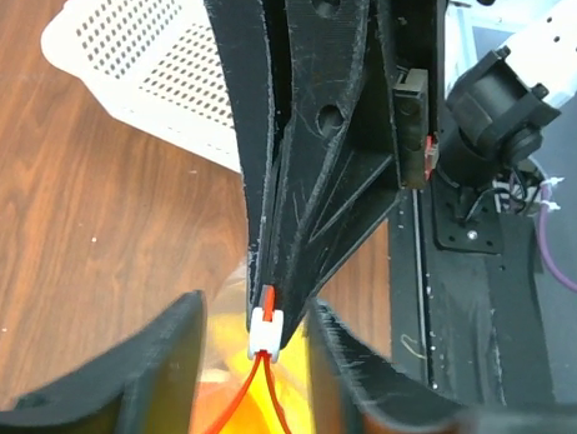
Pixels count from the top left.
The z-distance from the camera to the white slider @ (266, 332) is 15.5 cm.
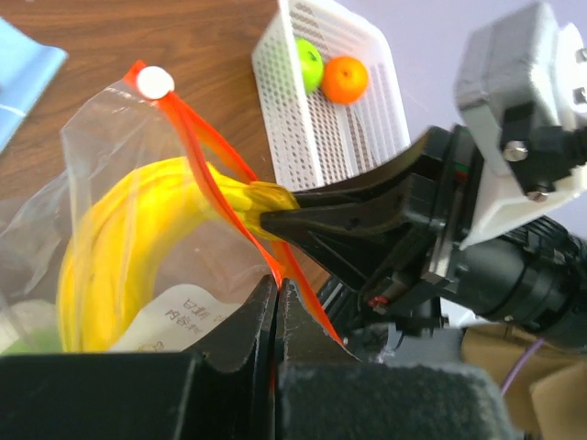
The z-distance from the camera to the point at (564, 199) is 11.3 cm.
